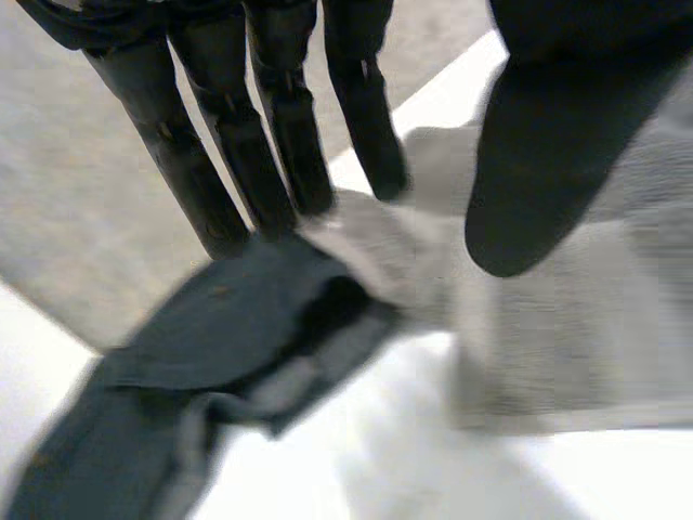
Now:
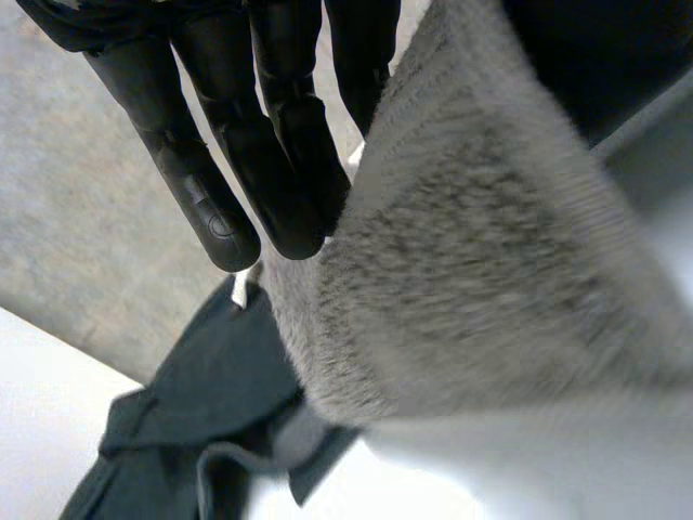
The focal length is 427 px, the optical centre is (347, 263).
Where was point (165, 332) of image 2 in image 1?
[118, 299]
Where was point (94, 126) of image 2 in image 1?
[91, 94]
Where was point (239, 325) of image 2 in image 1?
[225, 303]
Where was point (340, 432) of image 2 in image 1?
[310, 391]
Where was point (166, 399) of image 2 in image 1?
[156, 354]
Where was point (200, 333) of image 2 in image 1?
[184, 304]
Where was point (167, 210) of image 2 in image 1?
[145, 186]
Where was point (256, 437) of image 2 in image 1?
[237, 391]
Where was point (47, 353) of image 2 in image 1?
out of view
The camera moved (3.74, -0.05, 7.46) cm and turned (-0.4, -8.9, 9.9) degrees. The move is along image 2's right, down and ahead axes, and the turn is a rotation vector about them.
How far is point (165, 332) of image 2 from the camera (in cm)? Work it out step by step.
In image 1: (118, 299)
Lens distortion: small
With the camera's turn undone = (118, 299) rotated by (0.4, 8.9, -9.9) degrees = (206, 325)
Parallax in x = 206 − 165 = 41 px
Pixels from centre = 206 − 347 = -141 px
Depth = (focal length × move right − pixels from centre × move ahead) / parallax = (427 × 3.74 − (-141) × 7.46) / 41 = (1596.98 − (-1051.86)) / 41 = 2648.84 / 41 = 64.6 cm
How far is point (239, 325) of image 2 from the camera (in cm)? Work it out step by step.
In image 1: (225, 303)
Lens distortion: small
With the camera's turn undone = (225, 303) rotated by (0.4, 8.9, -9.9) degrees = (302, 313)
Parallax in x = 302 − 239 = 63 px
Pixels from centre = 302 − 347 = -45 px
Depth = (focal length × move right − pixels from centre × move ahead) / parallax = (427 × 3.74 − (-45) × 7.46) / 63 = (1596.98 − (-335.7)) / 63 = 1932.68 / 63 = 30.7 cm
